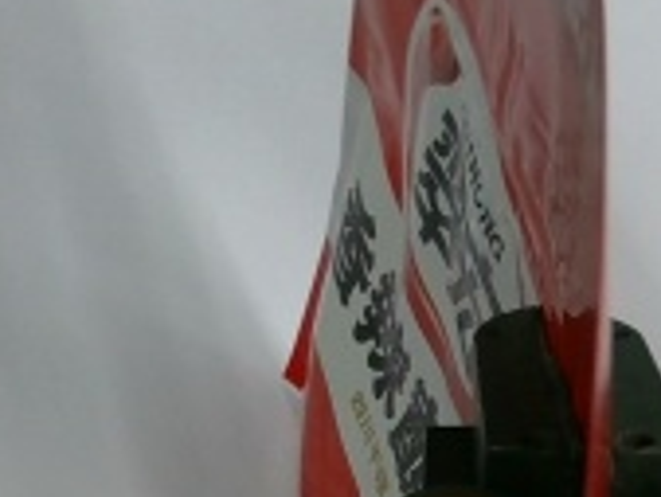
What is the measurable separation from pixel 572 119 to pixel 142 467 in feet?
0.732

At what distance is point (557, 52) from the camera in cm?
8.8

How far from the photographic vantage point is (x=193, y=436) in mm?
283

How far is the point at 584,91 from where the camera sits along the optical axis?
83mm

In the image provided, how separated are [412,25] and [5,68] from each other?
0.826 feet

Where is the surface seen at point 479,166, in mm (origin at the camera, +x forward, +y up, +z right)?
(118, 11, 21)

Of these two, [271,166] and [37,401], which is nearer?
[37,401]

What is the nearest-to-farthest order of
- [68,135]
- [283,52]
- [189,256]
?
[189,256], [68,135], [283,52]

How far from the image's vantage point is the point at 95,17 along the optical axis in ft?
1.244

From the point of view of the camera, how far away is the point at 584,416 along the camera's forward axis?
80 mm

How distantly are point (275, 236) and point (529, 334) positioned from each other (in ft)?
0.776

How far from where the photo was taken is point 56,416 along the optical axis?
0.282 metres

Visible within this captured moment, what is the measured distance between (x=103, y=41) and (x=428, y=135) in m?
0.260

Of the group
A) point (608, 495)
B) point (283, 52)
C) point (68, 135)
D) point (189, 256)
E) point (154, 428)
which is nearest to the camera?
point (608, 495)

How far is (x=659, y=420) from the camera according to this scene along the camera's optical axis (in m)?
0.079

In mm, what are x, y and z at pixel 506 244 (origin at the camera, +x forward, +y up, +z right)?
(108, 1, 23)

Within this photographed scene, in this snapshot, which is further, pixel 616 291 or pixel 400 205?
pixel 616 291

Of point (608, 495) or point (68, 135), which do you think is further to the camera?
point (68, 135)

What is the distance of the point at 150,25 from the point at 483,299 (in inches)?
11.62

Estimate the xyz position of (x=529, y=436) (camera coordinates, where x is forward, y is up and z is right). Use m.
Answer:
(0.079, -0.018, 0.019)

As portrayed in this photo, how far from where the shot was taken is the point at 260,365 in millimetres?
300

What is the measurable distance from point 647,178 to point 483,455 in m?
0.329

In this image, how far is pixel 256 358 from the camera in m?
0.302
